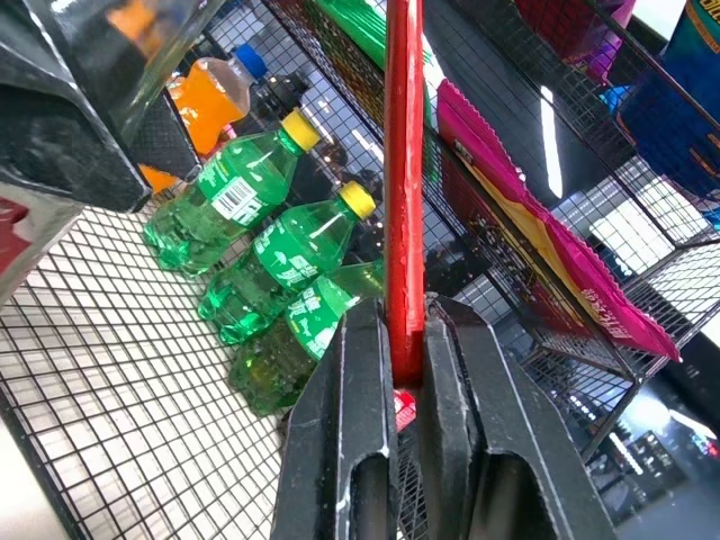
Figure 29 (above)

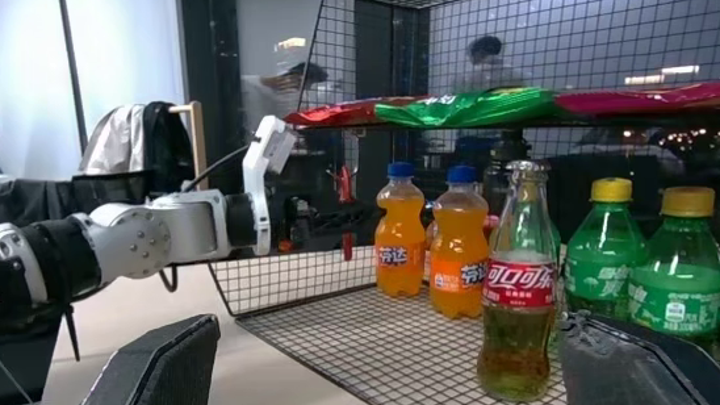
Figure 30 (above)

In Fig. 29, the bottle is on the left.
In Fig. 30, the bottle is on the right.
